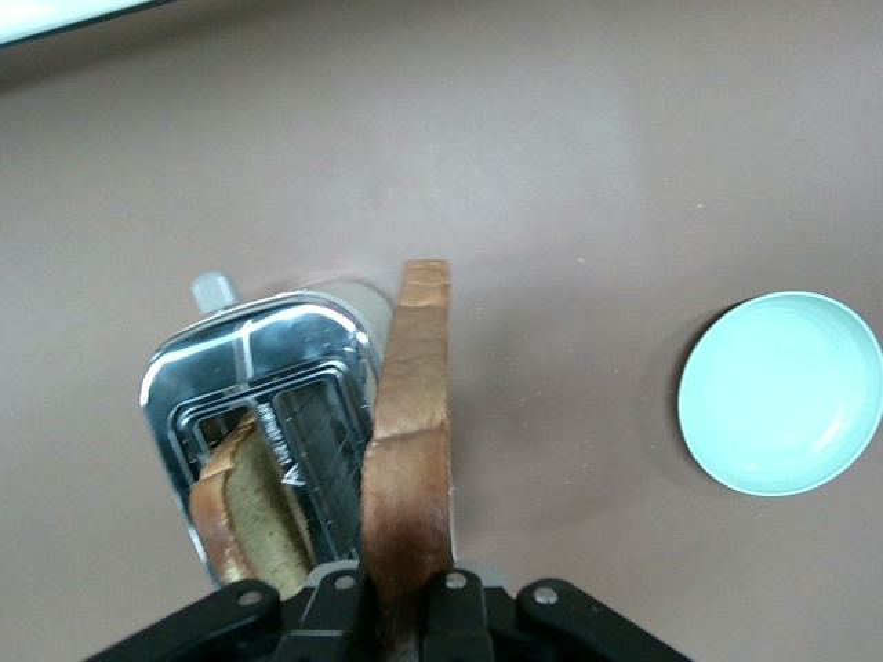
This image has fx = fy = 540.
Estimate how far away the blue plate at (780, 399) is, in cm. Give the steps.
True size ~ 19.9 cm
Edges: (780, 293), (780, 495)
Apparent size = 495 - 293 = 202 px
Distance from the camera = focal length * true size / apparent size = 540 * 19.9 / 202 = 53.2 cm
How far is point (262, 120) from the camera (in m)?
0.473
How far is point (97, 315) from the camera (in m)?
0.494
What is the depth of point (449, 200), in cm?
48.7
